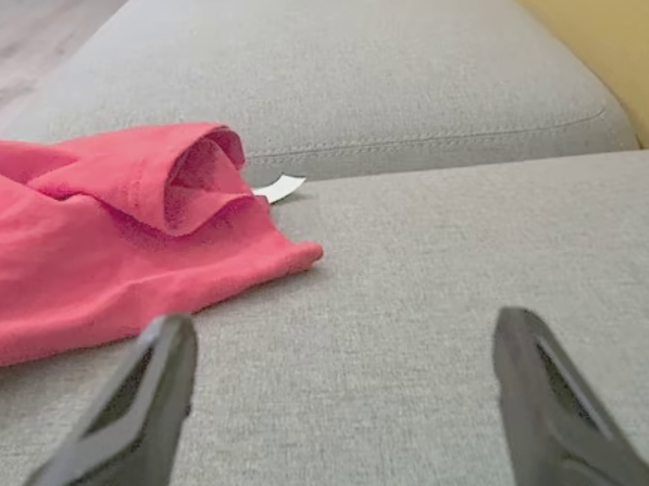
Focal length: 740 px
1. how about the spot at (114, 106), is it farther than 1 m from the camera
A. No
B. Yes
A.
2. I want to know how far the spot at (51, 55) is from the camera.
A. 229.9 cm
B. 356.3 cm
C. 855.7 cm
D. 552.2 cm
A.
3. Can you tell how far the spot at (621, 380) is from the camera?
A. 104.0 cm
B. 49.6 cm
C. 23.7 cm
C.
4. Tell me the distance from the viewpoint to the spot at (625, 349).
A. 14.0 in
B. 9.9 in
B.
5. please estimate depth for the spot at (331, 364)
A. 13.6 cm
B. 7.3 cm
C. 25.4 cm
C.
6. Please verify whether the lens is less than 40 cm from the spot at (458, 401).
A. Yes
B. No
A.
